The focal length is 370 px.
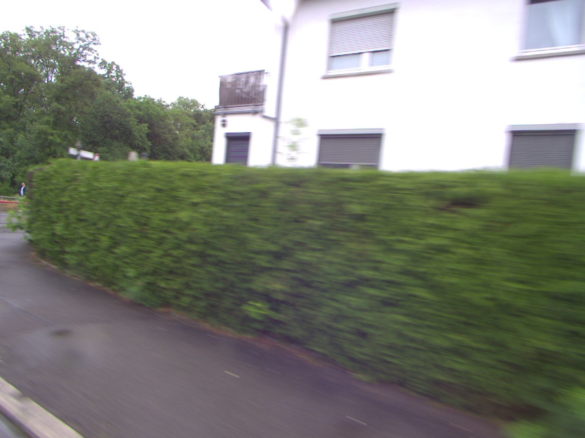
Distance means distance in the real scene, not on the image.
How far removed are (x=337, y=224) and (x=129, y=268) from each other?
3325 mm

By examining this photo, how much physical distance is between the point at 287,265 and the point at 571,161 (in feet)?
21.1

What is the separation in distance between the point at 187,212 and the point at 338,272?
212cm

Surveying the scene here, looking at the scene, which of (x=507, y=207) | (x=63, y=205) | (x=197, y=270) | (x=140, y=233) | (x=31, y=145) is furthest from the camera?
(x=31, y=145)

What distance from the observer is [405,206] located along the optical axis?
3198 millimetres

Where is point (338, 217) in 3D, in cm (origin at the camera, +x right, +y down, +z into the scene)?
(44, -1, 353)

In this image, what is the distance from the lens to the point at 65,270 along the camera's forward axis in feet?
21.5

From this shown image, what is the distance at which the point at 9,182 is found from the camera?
27.7m

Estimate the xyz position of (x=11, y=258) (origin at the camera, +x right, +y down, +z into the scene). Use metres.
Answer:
(-5.42, 0.74, 7.08)

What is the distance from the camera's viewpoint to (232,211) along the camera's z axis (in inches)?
164

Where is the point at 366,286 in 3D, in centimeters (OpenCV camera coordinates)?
(69, 61, 337)

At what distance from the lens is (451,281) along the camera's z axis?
291 centimetres

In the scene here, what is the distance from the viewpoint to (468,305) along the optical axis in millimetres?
2854

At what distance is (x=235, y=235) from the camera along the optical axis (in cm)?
410

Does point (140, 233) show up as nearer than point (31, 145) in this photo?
Yes

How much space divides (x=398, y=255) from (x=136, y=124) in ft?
123

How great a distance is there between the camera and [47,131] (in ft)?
93.2

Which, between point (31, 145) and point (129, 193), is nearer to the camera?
point (129, 193)

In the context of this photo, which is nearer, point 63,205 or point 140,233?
point 140,233

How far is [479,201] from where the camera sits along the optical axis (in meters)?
3.03

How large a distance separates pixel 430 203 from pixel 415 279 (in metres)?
0.64

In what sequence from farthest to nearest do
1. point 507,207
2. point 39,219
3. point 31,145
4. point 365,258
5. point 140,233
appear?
1. point 31,145
2. point 39,219
3. point 140,233
4. point 365,258
5. point 507,207

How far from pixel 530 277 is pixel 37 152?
34.2m
